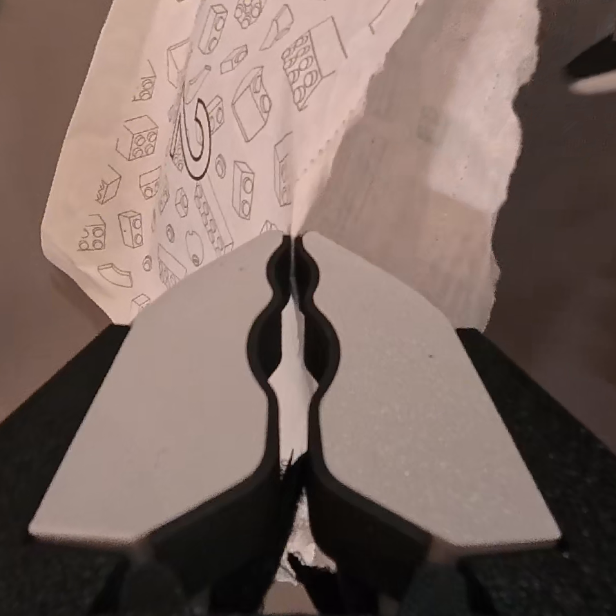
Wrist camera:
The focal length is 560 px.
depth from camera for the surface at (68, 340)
roughly 10.8 inches
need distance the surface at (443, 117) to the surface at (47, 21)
roughly 8.2 inches
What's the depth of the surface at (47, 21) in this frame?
roughly 9.6 inches
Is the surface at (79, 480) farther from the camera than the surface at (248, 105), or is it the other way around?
the surface at (248, 105)
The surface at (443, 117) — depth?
roughly 5.1 inches
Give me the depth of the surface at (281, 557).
roughly 10.4 inches
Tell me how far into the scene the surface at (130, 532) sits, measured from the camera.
roughly 2.6 inches
